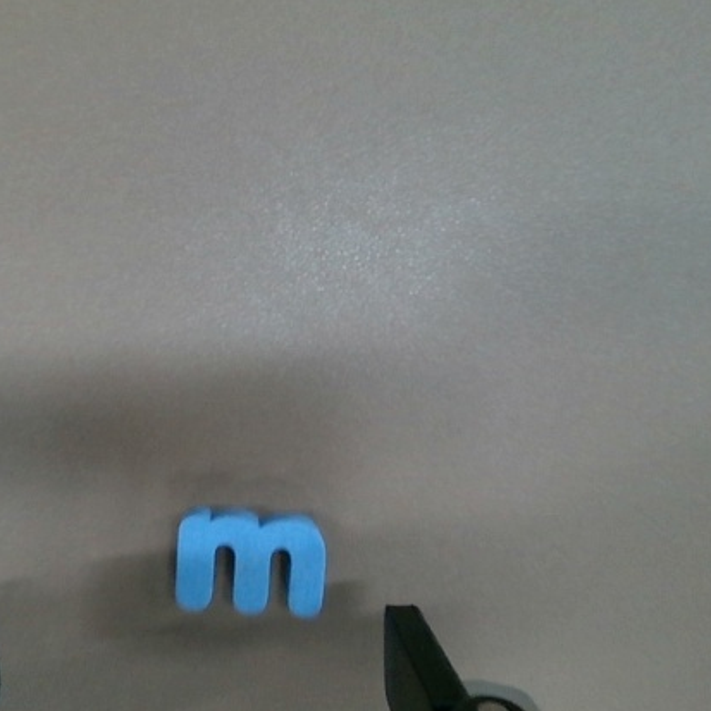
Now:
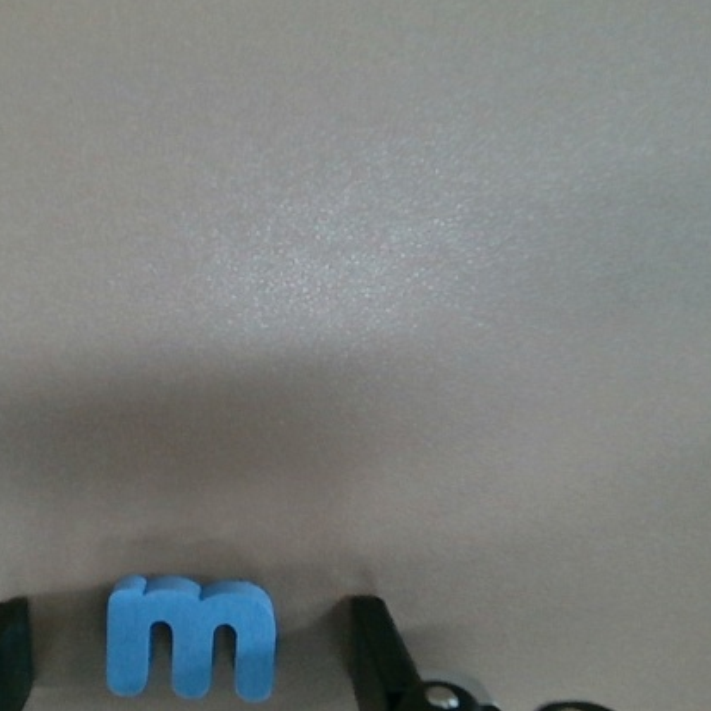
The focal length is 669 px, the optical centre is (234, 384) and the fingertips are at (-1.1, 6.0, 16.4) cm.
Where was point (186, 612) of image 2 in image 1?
[247, 537]
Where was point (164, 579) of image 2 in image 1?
[228, 509]
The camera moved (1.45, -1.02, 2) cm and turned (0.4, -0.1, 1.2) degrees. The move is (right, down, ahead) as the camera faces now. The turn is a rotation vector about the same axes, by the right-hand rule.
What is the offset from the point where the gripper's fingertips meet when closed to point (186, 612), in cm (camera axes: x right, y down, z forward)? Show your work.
In image 1: (247, 537)
Lens distortion: small
Corrected for the turn = (247, 537) rotated by (-0.4, 0.1, -1.2) degrees = (251, 542)
Shift in y = 542 - 612 = -70 px
Pixels from centre = 542 - 384 = 158 px
Depth = (focal length * move down - pixels from centre * move ahead) / shift = (669 * (-1.02) - 158 * 2) / (-70) = (-682.38 - 316) / (-70) = -998.38 / (-70) = 14.3 cm
Right of the camera = (x - centre x) * depth / focal length = (186 - 234) * 14.3 / 669 = -1.0 cm
Down from the camera = (y - centre y) * depth / focal length = (612 - 384) * 14.3 / 669 = 4.9 cm
From the fingertips = (right, down, depth) - fingertips = (-1.0, 4.9, 14.3) - (-1.1, 6.0, 16.4) = (0.1, -1.1, -2.1) cm
Would the fingertips close on that exact spot? maybe
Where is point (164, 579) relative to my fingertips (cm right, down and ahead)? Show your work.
In image 1: (228, 509)
Lens distortion: small
Corrected for the turn = (228, 509) rotated by (-0.4, 0.1, -1.2) degrees = (232, 514)
Shift in x = 232 - 164 = 68 px
Pixels from centre = 232 - 234 = -2 px
Depth = (focal length * move right - pixels from centre * move ahead) / shift = (669 * 1.45 - (-2) * 2) / 68 = (970.05 - (-4)) / 68 = 974.05 / 68 = 14.3 cm
Right of the camera = (x - centre x) * depth / focal length = (164 - 234) * 14.3 / 669 = -1.5 cm
Down from the camera = (y - centre y) * depth / focal length = (579 - 384) * 14.3 / 669 = 4.2 cm
From the fingertips = (right, down, depth) - fingertips = (-1.5, 4.2, 14.3) - (-1.1, 6.0, 16.4) = (-0.4, -1.8, -2.1) cm
Would the fingertips close on that exact spot? no
